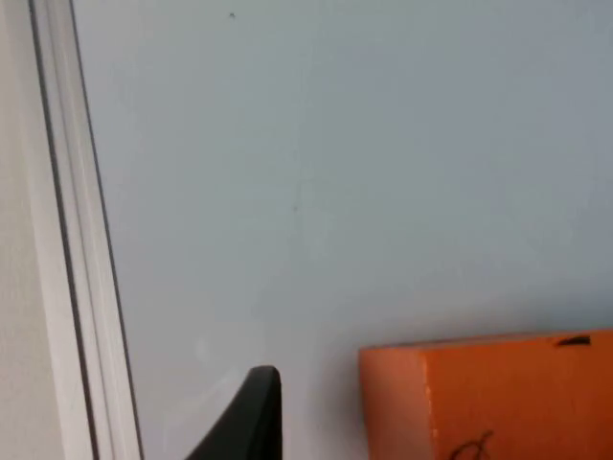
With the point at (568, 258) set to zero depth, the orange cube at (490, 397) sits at -7.7 centimeters.
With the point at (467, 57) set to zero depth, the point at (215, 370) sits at -3.8 centimeters.
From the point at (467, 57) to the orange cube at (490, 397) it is 12.9 centimeters.
